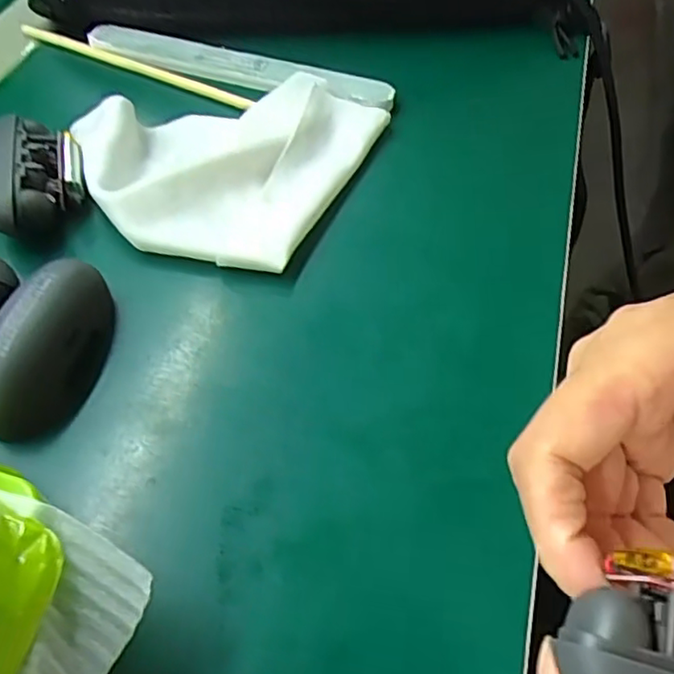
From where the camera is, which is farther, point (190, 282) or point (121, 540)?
point (190, 282)

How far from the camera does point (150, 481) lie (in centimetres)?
20.5

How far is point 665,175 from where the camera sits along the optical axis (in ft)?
4.23

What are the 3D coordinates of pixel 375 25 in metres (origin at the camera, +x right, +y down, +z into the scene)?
(0.021, -0.175, 0.358)

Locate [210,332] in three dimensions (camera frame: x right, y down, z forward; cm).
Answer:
(-4.8, -0.2, 24.1)

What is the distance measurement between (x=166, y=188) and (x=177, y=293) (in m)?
0.05

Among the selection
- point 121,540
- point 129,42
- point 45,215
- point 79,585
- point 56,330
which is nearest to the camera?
point 79,585

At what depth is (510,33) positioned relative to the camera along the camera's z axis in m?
0.36

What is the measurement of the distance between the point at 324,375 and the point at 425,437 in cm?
4.3

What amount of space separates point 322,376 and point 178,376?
0.05 metres

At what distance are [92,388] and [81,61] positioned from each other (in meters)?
0.22

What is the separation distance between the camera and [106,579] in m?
0.16

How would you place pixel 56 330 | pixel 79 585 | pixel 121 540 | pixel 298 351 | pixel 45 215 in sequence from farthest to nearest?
pixel 45 215, pixel 298 351, pixel 56 330, pixel 121 540, pixel 79 585

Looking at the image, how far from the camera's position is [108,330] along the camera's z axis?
24.2 centimetres

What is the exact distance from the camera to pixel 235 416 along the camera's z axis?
22.1 centimetres

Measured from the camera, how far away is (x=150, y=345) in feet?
0.78

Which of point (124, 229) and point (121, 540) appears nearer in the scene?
point (121, 540)

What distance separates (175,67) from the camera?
0.34 m

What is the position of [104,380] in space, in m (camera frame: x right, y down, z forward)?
(-0.084, 0.016, 0.230)

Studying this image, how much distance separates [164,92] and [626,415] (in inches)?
11.55

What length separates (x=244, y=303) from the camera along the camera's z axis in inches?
9.80

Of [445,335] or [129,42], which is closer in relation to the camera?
[445,335]

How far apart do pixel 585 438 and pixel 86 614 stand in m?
0.13
